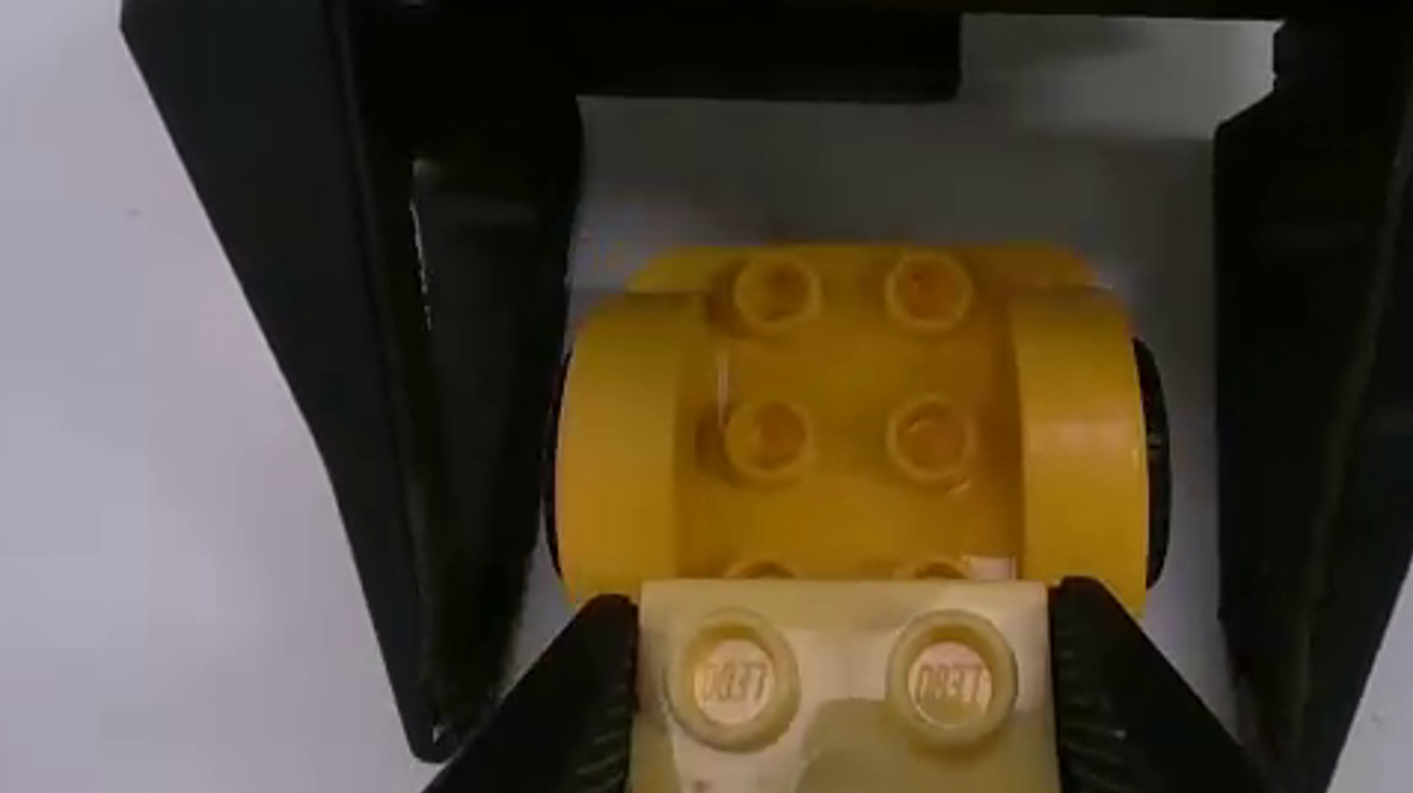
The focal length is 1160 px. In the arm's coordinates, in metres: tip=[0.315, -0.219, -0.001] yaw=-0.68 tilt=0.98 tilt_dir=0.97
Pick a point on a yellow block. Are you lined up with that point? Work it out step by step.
Yellow block: at (785, 414)
Spot straight below the gripper: (844, 654)
Error right in the image ≈ -0.007 m
Error up in the image ≈ 0.026 m
Image right, in the arm's axes = (cos(yaw), sin(yaw)) = (cos(-0.68), sin(-0.68)) = (0.778, -0.629)
Image up, in the arm's axes = (-sin(yaw), cos(yaw)) = (0.629, 0.778)
Move = error right × image right + error up × image up = -0.007 × (0.778, -0.629) + 0.026 × (0.629, 0.778) = (0.011, 0.025) m
Goal = tip + move = (0.315, -0.219) + (0.011, 0.025) = (0.326, -0.194) m
Length of the move = √(0.011² + 0.025²) = 0.027 m
Lined up (within 0.02 m)? 0.027 ≥ 0.02, so no
